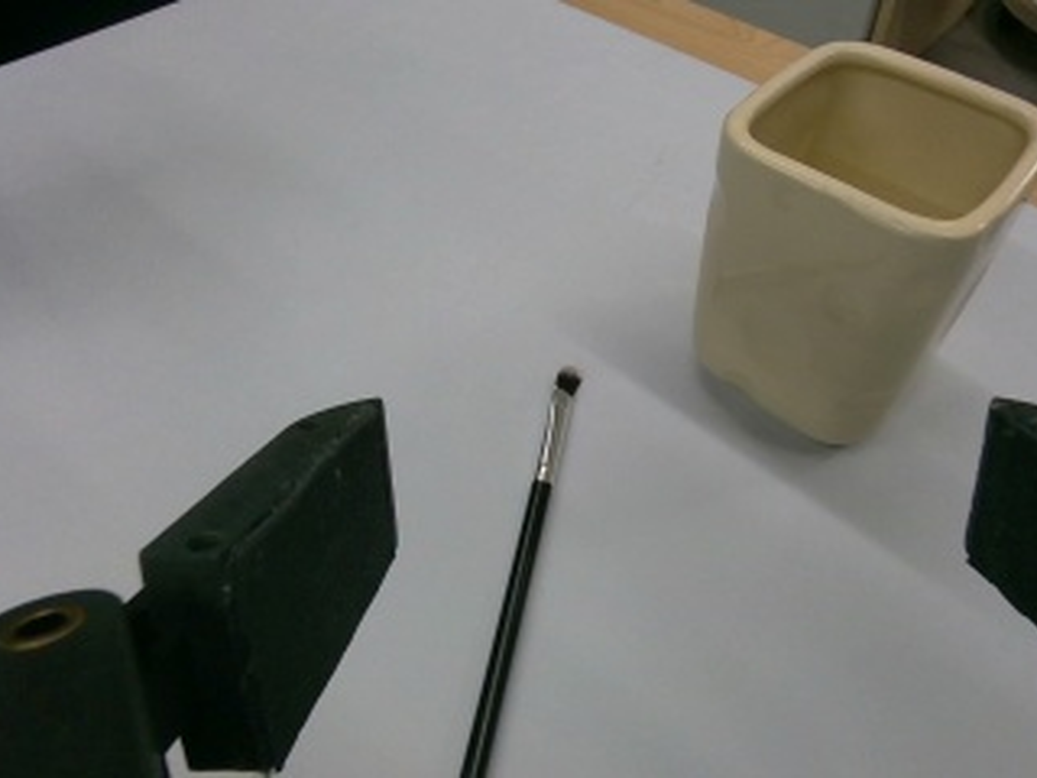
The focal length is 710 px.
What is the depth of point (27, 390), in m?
0.274
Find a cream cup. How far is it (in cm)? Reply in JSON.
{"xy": [863, 235], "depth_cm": 18.6}
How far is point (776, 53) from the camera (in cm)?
47.4
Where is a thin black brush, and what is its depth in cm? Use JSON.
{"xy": [520, 572], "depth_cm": 23.0}
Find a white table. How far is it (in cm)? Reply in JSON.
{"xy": [124, 244], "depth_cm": 32.5}
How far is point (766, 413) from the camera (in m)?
0.272
